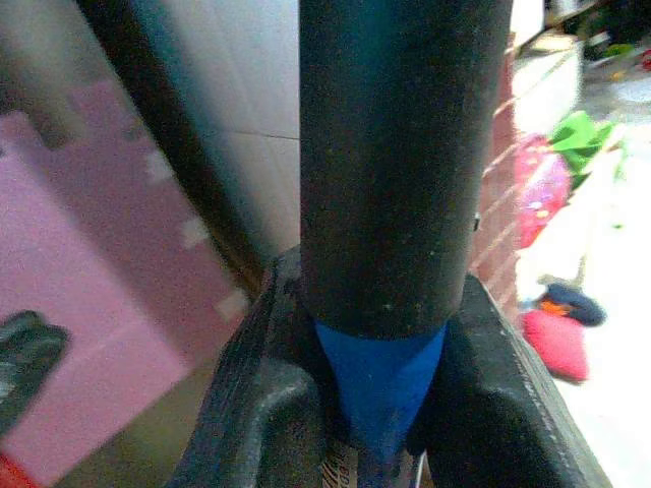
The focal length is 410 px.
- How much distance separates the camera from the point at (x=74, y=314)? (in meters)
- approximately 0.504 meters
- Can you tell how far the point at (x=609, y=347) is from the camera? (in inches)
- approximately 36.5 inches
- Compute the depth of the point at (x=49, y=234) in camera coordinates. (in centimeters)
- approximately 47.0 centimeters
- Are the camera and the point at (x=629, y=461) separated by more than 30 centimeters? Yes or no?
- yes
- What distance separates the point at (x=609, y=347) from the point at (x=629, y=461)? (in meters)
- approximately 0.253 meters
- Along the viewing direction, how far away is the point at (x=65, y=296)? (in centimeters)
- approximately 49.4 centimeters
